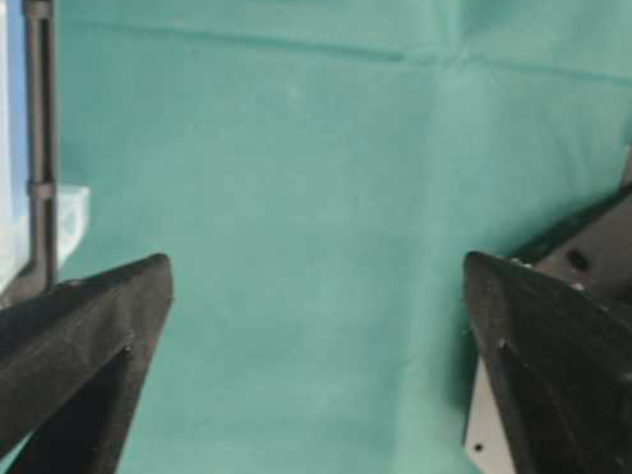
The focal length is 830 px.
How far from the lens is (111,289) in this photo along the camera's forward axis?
0.427 ft

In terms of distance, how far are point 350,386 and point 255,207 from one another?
0.352 feet

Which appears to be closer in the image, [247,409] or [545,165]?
[545,165]

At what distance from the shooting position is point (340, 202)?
39.1 centimetres

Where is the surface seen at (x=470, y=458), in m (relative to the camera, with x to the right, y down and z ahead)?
(0.078, 0.111, 0.416)

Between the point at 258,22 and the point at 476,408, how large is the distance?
21.0 cm

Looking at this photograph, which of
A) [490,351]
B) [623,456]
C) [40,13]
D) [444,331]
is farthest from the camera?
[444,331]

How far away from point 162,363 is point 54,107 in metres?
0.177

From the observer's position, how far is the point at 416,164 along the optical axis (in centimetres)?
38.5

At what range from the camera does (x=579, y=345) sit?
106 mm

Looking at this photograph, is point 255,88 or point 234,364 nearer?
point 255,88

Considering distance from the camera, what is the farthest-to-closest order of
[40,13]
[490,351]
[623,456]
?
1. [40,13]
2. [490,351]
3. [623,456]

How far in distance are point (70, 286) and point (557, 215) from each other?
0.304 meters

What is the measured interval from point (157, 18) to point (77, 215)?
95mm

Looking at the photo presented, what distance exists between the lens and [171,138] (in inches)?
14.95

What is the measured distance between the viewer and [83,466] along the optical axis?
4.80 inches

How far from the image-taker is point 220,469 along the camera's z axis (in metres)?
0.442

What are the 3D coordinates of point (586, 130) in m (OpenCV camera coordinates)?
(0.124, -0.048, 0.378)

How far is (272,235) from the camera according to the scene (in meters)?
0.396

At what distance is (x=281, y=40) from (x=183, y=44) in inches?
1.70

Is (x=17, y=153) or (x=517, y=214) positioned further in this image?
(x=517, y=214)

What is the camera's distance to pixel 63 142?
38.0cm

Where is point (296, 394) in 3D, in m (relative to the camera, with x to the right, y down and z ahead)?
(-0.010, 0.081, 0.427)
